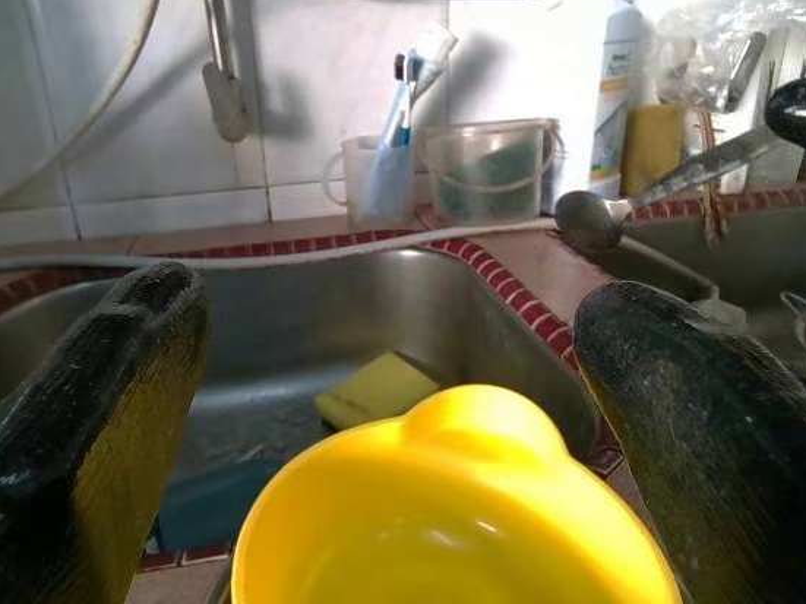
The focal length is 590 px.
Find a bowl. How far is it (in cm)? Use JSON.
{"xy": [458, 500], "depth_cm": 19.7}
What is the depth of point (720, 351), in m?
0.070
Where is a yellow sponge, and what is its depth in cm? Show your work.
Location: (386, 385)
Edges: (330, 423), (415, 368)
Span in pixels = sqrt((415 - 330)^2 + (423 - 368)^2) = 101 px
Real span: about 9.8 cm
Distance = focal length * real span / span in pixels = 590 * 9.8 / 101 = 57.2 cm
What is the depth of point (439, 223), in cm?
55.4
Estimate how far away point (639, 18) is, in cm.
54.3
